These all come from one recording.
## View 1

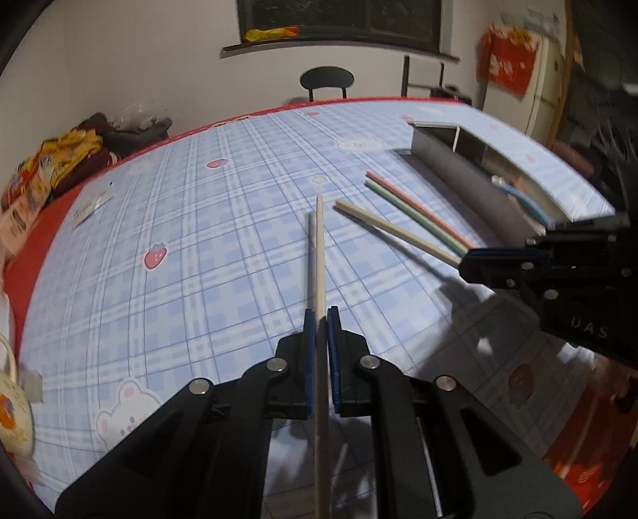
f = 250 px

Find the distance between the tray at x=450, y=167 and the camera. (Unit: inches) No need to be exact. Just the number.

9

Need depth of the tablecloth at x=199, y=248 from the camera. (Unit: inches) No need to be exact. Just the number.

7

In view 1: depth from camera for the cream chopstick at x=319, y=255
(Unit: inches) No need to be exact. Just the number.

6

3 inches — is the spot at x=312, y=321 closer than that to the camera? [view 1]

No.

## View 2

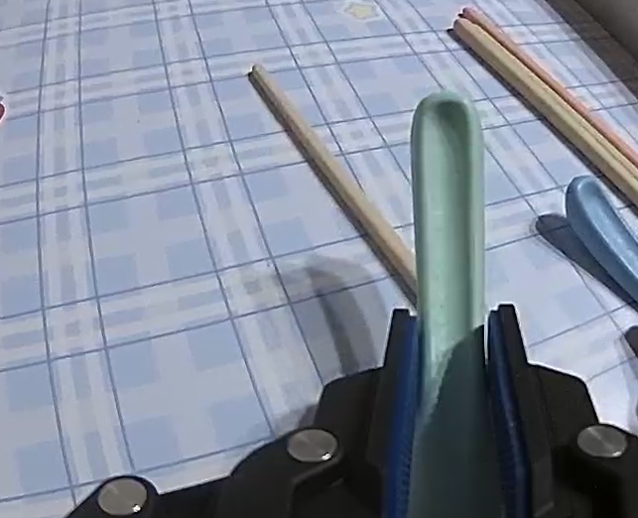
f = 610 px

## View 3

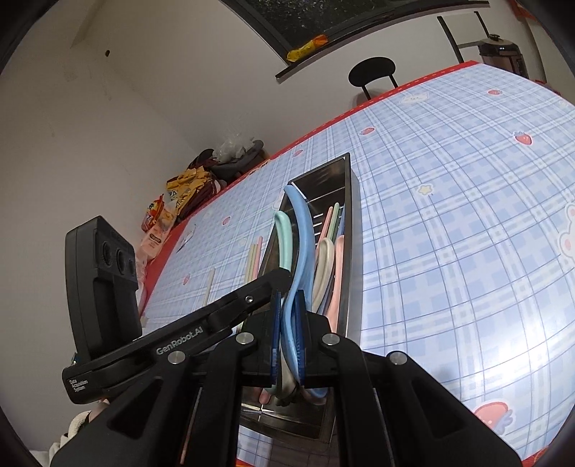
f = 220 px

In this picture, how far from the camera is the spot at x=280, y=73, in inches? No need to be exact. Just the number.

38

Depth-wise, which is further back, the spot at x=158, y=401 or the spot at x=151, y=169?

spot at x=151, y=169

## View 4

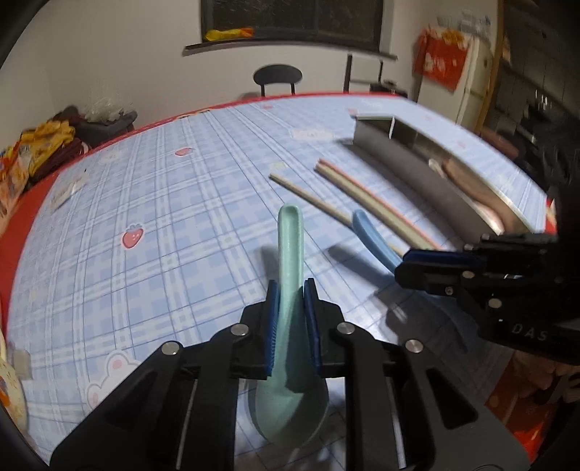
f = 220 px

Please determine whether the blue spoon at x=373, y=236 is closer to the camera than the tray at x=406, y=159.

Yes.

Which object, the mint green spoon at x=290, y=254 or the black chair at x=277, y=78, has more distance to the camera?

black chair

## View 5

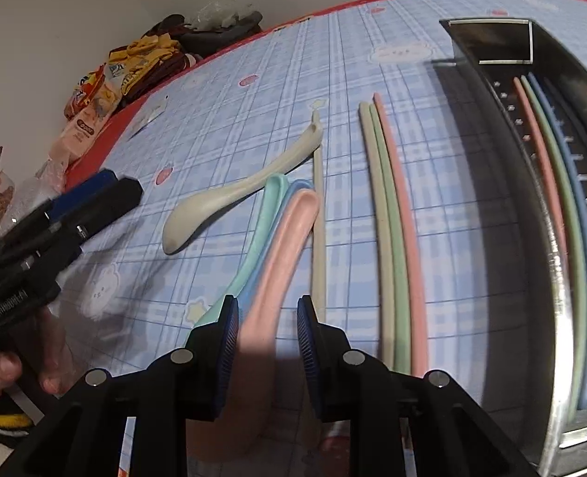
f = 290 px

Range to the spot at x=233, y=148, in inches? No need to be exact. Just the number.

10

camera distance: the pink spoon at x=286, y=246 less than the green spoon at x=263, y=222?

Yes.

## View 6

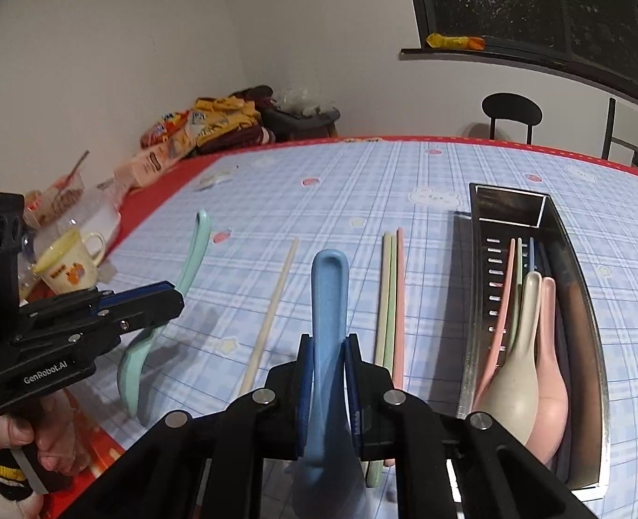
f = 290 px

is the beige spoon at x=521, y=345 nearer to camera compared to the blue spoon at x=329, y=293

No.

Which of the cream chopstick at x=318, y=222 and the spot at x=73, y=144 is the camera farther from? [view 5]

spot at x=73, y=144

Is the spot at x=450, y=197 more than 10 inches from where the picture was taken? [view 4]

No.

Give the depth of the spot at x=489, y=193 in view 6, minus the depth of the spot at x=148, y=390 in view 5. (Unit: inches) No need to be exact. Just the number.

8

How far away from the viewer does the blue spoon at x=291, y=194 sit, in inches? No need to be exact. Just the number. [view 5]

6

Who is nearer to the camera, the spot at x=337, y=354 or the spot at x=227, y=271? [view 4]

spot at x=337, y=354

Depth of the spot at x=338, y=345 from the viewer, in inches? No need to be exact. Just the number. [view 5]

3

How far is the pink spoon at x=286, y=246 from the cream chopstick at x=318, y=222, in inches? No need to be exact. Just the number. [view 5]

1

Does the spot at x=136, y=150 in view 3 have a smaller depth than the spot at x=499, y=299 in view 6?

No.

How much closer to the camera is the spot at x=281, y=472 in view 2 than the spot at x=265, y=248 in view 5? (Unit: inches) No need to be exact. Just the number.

3

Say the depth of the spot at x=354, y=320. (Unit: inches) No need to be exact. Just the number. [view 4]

5

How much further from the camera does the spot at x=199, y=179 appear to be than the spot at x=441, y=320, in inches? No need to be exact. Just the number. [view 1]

5

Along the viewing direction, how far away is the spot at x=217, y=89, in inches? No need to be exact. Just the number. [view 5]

14

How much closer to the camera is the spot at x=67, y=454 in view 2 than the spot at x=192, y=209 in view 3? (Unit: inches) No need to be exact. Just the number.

32

